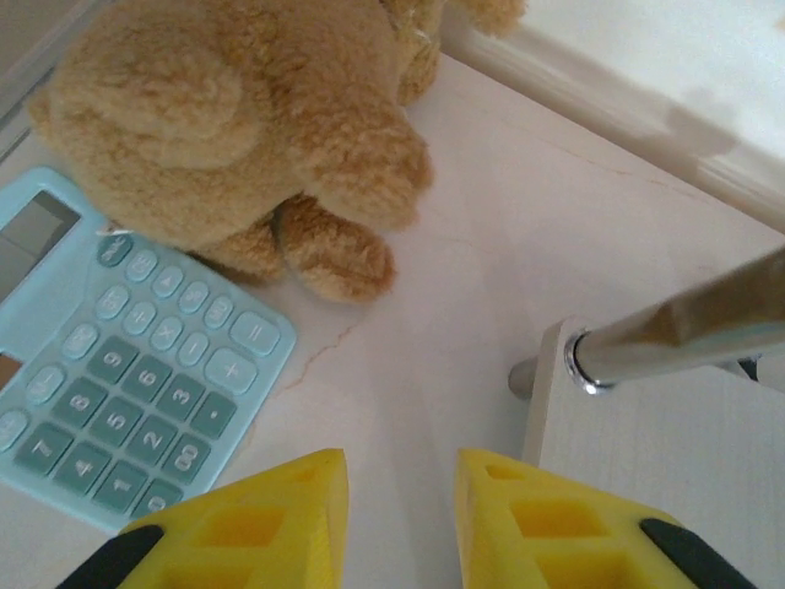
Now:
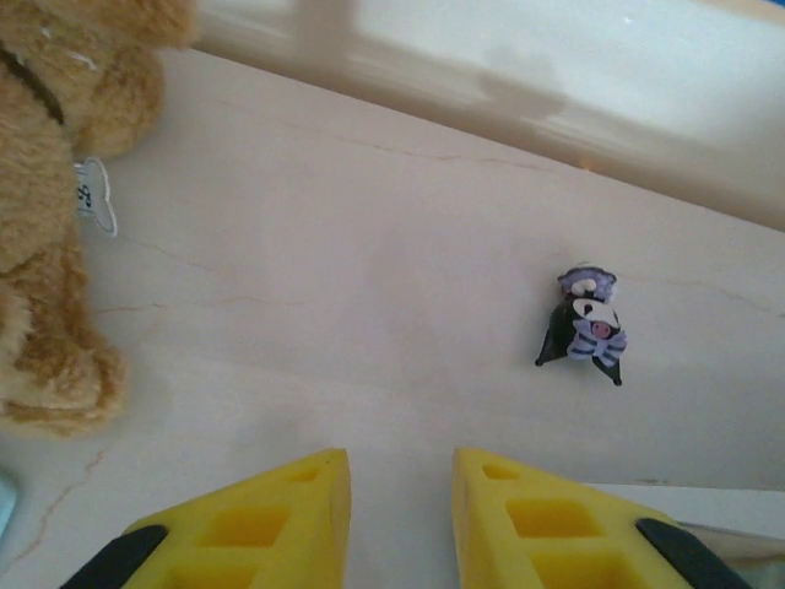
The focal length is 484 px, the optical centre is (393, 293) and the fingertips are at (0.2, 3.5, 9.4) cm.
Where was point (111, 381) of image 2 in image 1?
[392, 270]
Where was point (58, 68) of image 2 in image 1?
[407, 37]
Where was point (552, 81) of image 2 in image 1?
[733, 124]
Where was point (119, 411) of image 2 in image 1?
[389, 292]
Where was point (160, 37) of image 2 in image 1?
[499, 25]
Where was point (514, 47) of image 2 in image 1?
[713, 91]
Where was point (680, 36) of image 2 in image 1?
out of view
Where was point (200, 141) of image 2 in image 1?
[439, 120]
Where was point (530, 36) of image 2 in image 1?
[732, 86]
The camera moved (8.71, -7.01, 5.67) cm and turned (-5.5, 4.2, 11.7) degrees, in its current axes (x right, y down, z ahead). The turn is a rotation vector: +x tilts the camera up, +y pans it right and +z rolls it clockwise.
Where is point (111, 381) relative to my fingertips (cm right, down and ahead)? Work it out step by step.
In image 1: (392, 270)
Lens distortion: small
With the camera's turn undone = (392, 270) rotated by (5.5, -4.2, -11.7) degrees = (347, 228)
Disparity in x = 347 − 111 = 236 px
Pixels from centre = 347 − 393 = -46 px
Depth = (focal length × move right − pixels from centre × move ahead) / disparity = (484 × 8.71 − (-46) × 5.67) / 236 = (4215.64 − (-260.82)) / 236 = 4476.46 / 236 = 19.0 cm
Right of the camera = (x − centre x) × depth / focal length = (111 − 393) × 19.0 / 484 = -11.1 cm
Down from the camera = (y − centre y) × depth / focal length = (381 − 293) × 19.0 / 484 = 3.5 cm
From the fingertips = (right, down, depth) − fingertips = (-11.1, 3.5, 19.0) − (0.2, 3.5, 9.4) = (-11.3, 0.0, 9.6) cm
Would the fingertips close on that exact spot? no
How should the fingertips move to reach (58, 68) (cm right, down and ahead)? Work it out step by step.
In image 1: (407, 37)
Lens distortion: small
With the camera's turn undone = (407, 37) rotated by (5.5, -4.2, -11.7) degrees = (311, -21)
Disparity in x = 311 − 58 = 253 px
Pixels from centre = 311 − 393 = -82 px
Depth = (focal length × move right − pixels from centre × move ahead) / disparity = (484 × 8.71 − (-82) × 5.67) / 253 = (4215.64 − (-464.94)) / 253 = 4680.58 / 253 = 18.5 cm
Right of the camera ≈ -13.0 cm
Down from the camera ≈ -8.7 cm
From the fingertips = (right, down, depth) − fingertips = (-13.0, -8.7, 18.5) − (0.2, 3.5, 9.4) = (-13.2, -12.2, 9.1) cm
Would the fingertips close on that exact spot? no
